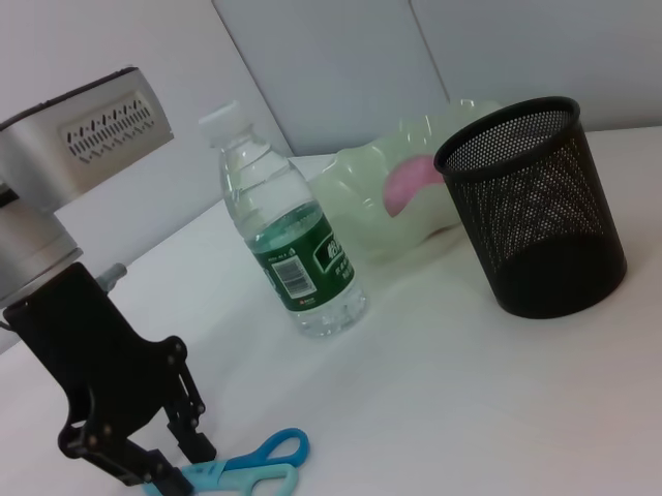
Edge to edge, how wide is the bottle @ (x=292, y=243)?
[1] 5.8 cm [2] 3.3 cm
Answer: 1
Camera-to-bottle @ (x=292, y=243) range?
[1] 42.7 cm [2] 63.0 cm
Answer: 1
